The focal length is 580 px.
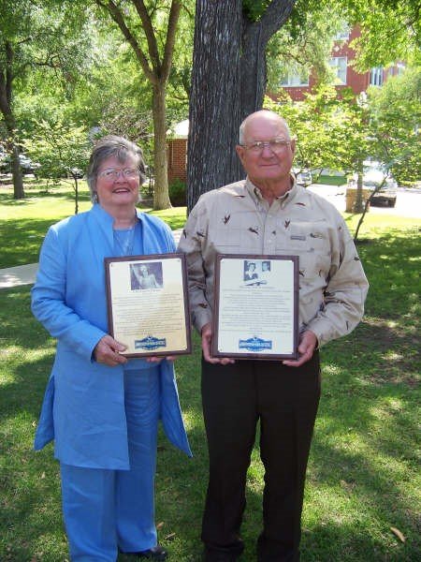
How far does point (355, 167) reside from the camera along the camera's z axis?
40.1 feet

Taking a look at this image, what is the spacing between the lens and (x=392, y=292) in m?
8.80

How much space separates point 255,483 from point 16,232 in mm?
12481

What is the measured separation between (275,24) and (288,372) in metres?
4.10

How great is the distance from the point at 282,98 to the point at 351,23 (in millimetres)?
3064

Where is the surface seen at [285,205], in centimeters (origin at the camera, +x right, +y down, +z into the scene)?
(34, -34, 262)

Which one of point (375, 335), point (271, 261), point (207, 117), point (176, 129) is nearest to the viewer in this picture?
point (271, 261)

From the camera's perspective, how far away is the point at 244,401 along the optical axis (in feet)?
8.74

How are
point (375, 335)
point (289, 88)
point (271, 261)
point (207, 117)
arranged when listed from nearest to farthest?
point (271, 261) → point (207, 117) → point (375, 335) → point (289, 88)

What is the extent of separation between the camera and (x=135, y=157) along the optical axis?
8.64 feet

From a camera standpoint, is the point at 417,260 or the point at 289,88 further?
the point at 289,88

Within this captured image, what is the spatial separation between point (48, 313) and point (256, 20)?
414 cm

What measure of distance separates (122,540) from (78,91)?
2437cm

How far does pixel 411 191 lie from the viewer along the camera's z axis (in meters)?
31.2

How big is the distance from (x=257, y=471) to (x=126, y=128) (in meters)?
21.3

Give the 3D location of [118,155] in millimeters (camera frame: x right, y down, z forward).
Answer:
(-408, -553, 2580)

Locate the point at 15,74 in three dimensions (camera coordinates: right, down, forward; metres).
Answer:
(-7.51, -7.94, 22.44)

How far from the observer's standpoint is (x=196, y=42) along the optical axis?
508 centimetres

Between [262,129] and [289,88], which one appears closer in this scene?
[262,129]

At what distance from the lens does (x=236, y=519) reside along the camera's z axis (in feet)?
9.78

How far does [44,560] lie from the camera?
311cm

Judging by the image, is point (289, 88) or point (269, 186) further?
point (289, 88)

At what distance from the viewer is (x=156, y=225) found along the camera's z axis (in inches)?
110
